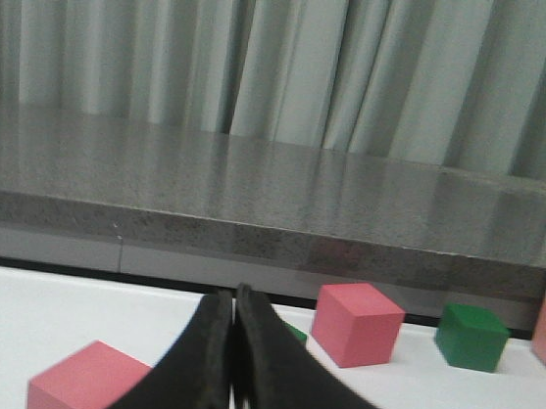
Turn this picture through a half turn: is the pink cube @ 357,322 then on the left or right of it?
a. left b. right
a
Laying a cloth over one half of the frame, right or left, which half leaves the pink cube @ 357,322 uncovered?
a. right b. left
b
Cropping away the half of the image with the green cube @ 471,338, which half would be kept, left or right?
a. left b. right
a
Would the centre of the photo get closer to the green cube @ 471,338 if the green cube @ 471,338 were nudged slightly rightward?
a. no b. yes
a
